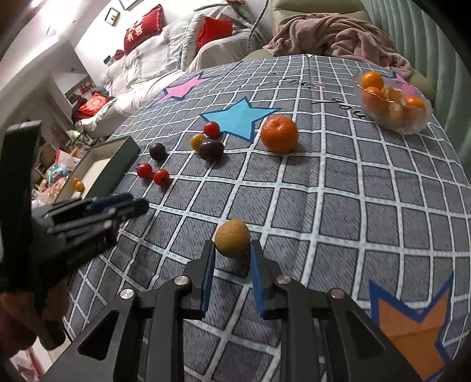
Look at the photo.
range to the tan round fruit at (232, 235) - 11cm
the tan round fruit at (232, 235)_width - 2cm
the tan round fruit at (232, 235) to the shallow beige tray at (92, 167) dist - 42cm
